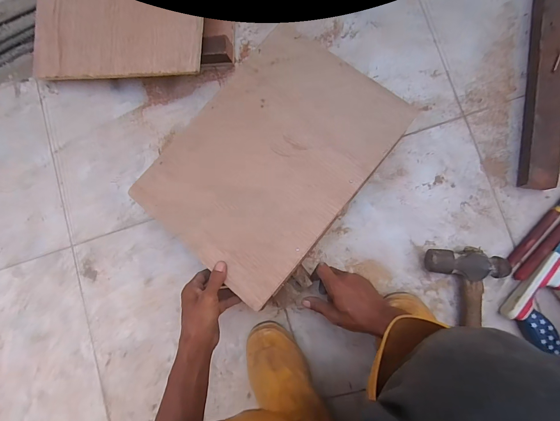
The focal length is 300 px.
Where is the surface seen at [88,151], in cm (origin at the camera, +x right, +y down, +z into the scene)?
(-40.7, -12.6, 63.3)

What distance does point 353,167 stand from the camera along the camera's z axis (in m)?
0.46

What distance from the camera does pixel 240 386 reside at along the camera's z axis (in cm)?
55.1

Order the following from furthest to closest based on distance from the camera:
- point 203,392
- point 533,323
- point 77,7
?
point 77,7 > point 533,323 > point 203,392

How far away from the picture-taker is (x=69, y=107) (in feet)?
2.14

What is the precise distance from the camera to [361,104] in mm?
480

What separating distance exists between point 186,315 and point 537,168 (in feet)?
1.90

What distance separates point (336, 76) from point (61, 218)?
2.049 ft

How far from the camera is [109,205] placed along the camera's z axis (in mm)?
614

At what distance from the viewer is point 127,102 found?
62.9 cm

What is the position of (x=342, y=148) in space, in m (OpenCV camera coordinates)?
(0.099, -0.098, 0.469)

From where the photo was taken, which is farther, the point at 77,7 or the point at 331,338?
the point at 77,7

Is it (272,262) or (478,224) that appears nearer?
(272,262)

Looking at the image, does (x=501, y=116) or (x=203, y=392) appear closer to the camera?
(x=203, y=392)

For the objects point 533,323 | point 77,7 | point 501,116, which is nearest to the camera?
point 533,323

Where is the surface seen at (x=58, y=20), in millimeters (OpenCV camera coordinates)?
(-461, -396, 620)

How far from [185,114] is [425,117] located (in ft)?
1.50

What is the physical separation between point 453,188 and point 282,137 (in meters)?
0.31

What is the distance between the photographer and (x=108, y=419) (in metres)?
0.59

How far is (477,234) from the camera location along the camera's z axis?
0.50 meters

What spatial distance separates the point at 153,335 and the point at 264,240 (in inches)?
12.55

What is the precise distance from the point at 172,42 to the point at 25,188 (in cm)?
45.4

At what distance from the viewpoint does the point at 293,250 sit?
0.45 meters
